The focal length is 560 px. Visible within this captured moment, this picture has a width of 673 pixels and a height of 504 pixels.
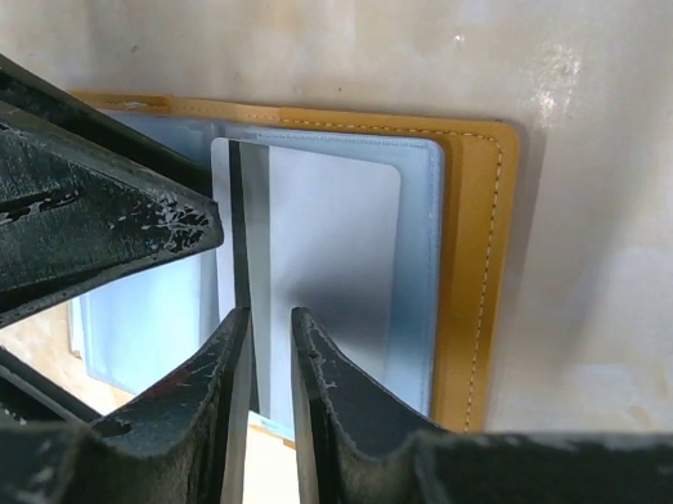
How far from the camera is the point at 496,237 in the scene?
0.419 feet

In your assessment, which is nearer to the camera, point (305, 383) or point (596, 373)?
point (305, 383)

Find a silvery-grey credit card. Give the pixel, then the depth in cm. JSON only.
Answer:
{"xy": [332, 250], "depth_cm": 14.3}

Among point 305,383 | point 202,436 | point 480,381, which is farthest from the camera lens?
point 480,381

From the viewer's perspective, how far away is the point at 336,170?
0.137m

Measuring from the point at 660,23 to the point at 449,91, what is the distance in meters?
0.040

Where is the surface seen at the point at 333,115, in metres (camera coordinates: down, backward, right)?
(-0.034, -0.138, -0.001)

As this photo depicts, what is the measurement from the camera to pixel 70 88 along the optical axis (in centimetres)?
18.7

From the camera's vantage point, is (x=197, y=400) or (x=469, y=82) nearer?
(x=197, y=400)

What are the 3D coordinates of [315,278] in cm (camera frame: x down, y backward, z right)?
(0.7, -14.7, -0.6)

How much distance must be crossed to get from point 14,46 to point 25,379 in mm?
165

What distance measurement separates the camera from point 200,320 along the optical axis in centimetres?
17.1

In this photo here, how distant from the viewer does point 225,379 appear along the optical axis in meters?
0.094

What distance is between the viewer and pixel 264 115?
0.148 meters

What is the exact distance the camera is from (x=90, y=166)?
0.388 feet

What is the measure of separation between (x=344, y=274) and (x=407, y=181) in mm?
29

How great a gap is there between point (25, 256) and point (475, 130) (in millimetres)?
105

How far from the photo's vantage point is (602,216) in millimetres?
118
